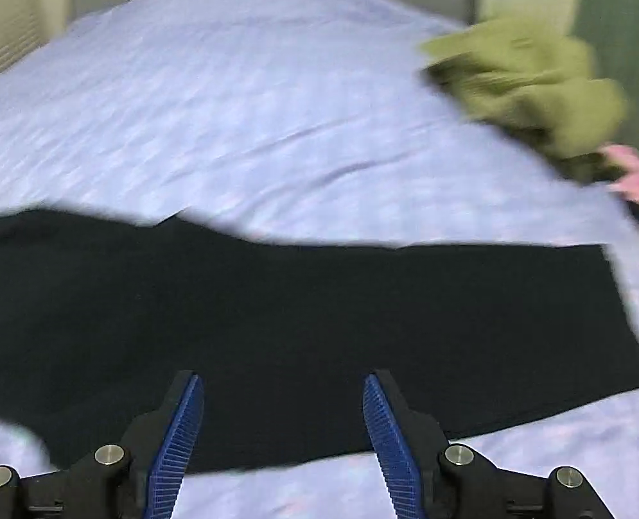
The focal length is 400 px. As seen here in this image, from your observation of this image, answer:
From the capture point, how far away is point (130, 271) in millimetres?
373

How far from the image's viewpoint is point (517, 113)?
0.600m

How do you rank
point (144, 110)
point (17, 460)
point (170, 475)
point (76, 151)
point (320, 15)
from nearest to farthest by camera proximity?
point (170, 475) < point (17, 460) < point (76, 151) < point (144, 110) < point (320, 15)

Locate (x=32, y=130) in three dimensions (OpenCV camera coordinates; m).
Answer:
(-0.556, -0.263, 0.595)

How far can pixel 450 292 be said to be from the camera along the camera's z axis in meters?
0.405

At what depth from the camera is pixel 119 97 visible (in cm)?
66.8

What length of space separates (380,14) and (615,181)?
35.49 inches

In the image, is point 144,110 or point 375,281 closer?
point 375,281

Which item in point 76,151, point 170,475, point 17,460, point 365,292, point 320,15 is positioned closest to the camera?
point 170,475

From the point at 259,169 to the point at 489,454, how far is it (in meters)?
0.437

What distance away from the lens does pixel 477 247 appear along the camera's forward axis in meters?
0.449

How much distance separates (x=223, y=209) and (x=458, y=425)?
1.152ft

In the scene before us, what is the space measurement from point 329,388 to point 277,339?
0.067 metres

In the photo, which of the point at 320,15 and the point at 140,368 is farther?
the point at 320,15

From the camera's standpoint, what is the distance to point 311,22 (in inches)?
41.47

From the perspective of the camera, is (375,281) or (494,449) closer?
(494,449)

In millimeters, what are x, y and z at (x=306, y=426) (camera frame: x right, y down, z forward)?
(-9, 139, 307)

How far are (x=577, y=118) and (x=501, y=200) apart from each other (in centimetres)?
22.8

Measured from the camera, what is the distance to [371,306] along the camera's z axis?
15.29 inches

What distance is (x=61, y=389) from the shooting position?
11.04 inches

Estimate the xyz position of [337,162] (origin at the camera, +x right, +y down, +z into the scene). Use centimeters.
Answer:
(2.6, -13.5, 54.1)

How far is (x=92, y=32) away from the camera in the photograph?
1.094 m

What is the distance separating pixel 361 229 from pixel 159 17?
3.601ft
